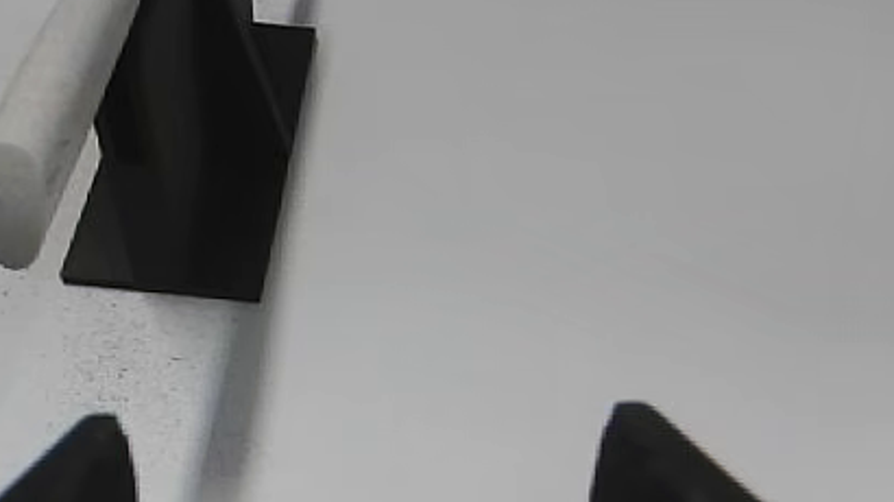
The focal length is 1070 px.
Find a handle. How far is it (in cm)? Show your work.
Pixel: (35, 138)
Opposite edges: (22, 64), (100, 96)
Size in the image = √((100 − 22)² + (96 − 64)²) = 84 px
Real size ≈ 2.1 cm
Distance from the camera = focal length × real size / size in the image = 1070 × 2.1 / 84 = 26.8 cm
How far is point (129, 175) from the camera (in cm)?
36.2
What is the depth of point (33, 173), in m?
0.260
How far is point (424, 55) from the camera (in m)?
0.493
